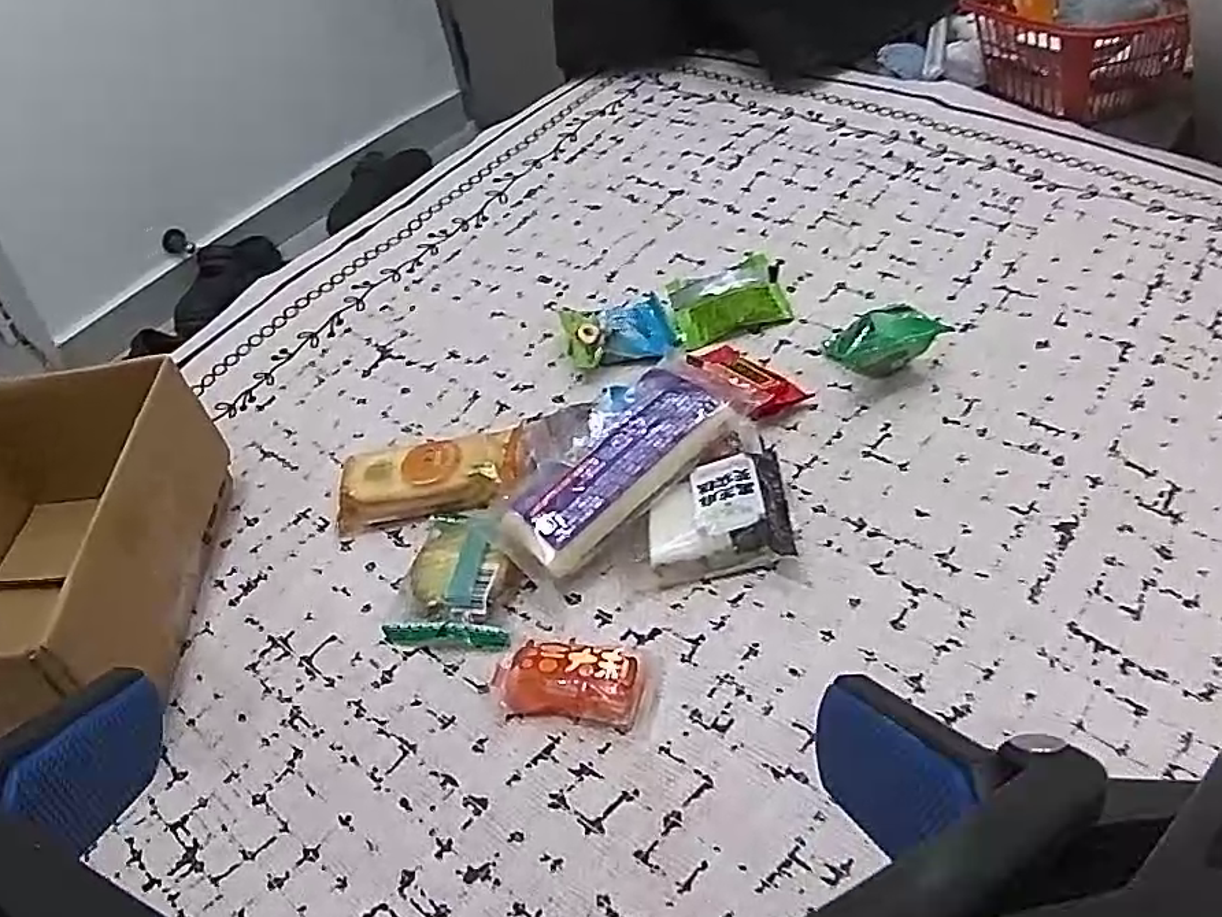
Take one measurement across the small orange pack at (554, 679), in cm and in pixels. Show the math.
True size ≈ 6.2 cm
Opposite edges: (495, 671), (649, 692)
Size in the image = √((649 − 495)² + (692 − 671)²) = 155 px
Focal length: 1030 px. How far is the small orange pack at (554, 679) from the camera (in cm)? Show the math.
Distance = focal length × true size / size in the image = 1030 × 6.2 / 155 = 41.2 cm
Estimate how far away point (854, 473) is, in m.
0.445
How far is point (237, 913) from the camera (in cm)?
36.0
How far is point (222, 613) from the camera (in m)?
0.499
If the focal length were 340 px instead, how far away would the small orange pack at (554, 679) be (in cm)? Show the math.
Distance = focal length × true size / size in the image = 340 × 6.2 / 155 = 13.6 cm
